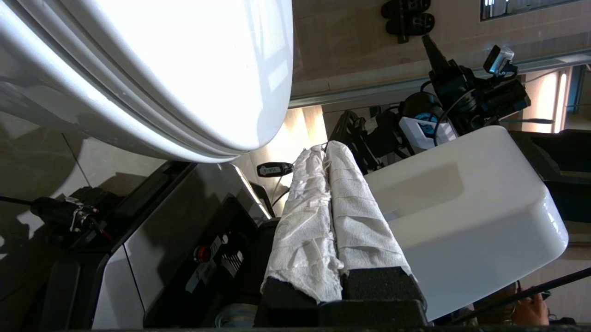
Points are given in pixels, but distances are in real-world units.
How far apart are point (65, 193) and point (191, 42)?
513 millimetres

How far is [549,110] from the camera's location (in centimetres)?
136.9

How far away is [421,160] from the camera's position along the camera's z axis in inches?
13.77

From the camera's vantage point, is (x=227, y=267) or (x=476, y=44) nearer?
(x=227, y=267)

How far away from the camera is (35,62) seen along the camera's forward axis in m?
0.141

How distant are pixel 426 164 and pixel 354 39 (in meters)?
1.402

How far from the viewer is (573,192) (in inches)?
8.95

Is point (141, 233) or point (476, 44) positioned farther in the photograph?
point (476, 44)

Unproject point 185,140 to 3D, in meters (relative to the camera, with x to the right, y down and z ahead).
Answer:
(-0.077, -0.021, 0.210)

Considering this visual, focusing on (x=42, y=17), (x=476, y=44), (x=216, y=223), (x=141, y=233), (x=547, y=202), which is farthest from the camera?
(x=476, y=44)

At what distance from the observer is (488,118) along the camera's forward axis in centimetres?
53.5

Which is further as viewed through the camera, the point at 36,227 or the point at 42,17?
the point at 36,227

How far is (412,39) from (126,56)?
5.216ft

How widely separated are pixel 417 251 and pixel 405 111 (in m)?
0.402

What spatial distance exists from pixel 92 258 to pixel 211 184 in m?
0.220

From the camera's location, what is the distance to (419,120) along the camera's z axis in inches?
22.23

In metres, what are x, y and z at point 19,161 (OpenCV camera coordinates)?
(-0.444, -0.015, 0.474)

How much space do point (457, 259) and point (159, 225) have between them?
0.361m

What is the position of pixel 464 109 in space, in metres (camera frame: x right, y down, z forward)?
(0.304, -0.111, 0.536)

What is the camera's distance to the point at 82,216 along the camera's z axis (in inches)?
15.50

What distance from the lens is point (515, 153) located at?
0.268m

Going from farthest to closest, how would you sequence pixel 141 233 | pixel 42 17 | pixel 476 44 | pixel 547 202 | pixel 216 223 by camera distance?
1. pixel 476 44
2. pixel 216 223
3. pixel 141 233
4. pixel 547 202
5. pixel 42 17

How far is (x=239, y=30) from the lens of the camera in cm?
24.4
